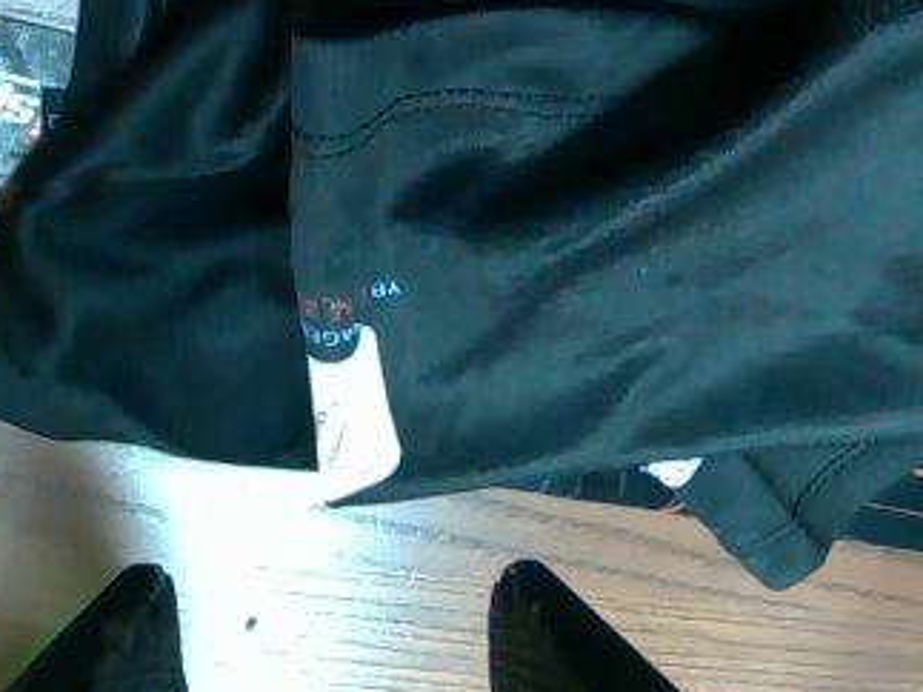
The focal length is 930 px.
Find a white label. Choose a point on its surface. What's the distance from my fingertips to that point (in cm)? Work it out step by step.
Where the fingertips would meet: pixel (326, 611), depth ≈ 9.5 cm
White label: pixel (355, 393), depth ≈ 17.9 cm
Ahead = object depth − fingertip depth = 17.9 − 9.5 = 8.4 cm
Right of the fingertips ≈ 0.5 cm
Down from the fingertips ≈ -1.2 cm
Total distance = √(ahead² + right² + down²) = √(8.4² + 0.5² + (-1.2)²) = 8.5 cm
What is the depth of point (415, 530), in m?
0.234
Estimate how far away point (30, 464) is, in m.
0.210
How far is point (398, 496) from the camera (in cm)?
19.6
